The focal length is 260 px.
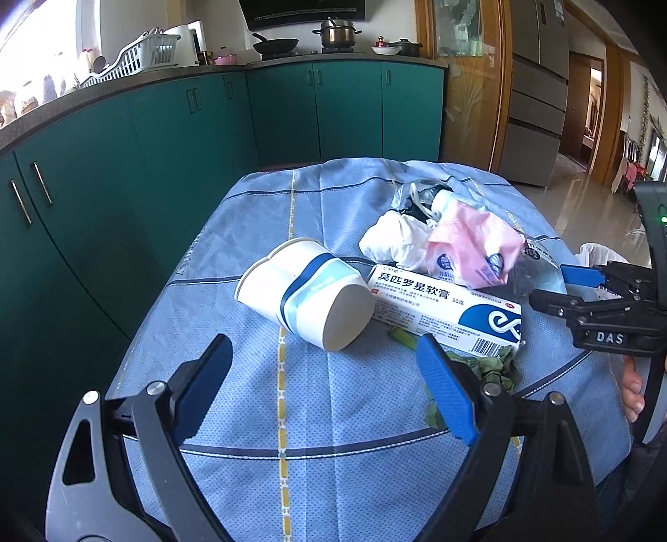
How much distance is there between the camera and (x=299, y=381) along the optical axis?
0.547 feet

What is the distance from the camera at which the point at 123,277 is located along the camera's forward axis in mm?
499

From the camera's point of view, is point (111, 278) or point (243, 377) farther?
point (111, 278)

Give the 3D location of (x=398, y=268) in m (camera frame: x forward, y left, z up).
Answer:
(0.211, -0.064, 0.000)

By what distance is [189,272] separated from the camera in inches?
10.18

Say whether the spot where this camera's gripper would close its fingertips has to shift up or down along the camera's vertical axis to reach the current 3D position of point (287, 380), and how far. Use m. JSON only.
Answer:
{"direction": "down", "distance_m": 0.044}

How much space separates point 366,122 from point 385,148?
23.3 cm

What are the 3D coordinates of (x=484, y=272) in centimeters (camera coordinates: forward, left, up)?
(16.3, -12.0, -0.3)

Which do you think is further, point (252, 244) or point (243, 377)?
point (252, 244)

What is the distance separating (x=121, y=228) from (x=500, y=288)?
0.746m

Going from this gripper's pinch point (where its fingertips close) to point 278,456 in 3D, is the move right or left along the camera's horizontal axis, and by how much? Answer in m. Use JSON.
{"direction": "left", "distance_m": 0.028}

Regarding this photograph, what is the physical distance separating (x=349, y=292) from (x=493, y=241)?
4.74 inches

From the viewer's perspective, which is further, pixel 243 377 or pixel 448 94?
pixel 448 94

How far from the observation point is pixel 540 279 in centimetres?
21.0

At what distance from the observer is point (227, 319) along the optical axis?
211mm

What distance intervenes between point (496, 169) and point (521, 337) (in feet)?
4.305

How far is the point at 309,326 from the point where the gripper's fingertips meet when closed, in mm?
28

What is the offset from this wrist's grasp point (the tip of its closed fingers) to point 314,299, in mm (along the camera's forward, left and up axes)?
(28, 5, 15)

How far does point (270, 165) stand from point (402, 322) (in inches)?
68.56

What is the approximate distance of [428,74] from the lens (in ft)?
3.903

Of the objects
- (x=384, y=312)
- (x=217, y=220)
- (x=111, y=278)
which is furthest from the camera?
(x=111, y=278)

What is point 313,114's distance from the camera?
1.437 m

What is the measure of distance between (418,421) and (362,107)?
5.584 ft

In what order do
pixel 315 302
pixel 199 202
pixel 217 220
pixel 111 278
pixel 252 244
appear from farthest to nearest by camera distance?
pixel 199 202 → pixel 111 278 → pixel 217 220 → pixel 252 244 → pixel 315 302

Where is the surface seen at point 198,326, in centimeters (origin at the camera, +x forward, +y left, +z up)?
(20.7, 11.1, -5.2)

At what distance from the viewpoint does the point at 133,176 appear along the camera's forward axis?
51.2 cm

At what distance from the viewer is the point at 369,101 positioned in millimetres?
1367
